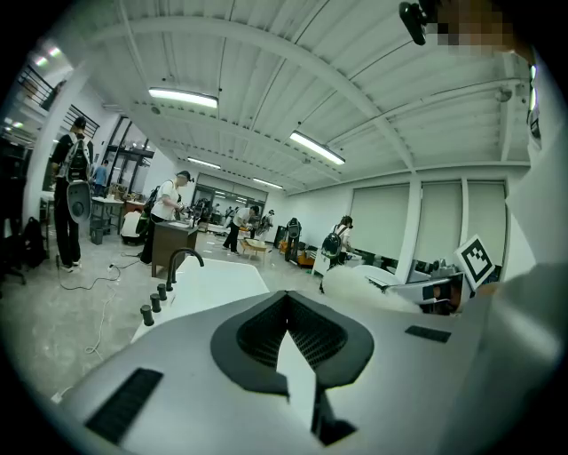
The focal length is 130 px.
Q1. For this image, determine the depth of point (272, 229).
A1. Approximately 18.1 feet

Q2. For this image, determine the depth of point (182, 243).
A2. Approximately 4.8 feet

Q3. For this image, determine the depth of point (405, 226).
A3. Approximately 7.5 feet

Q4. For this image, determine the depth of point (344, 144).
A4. Approximately 7.5 feet

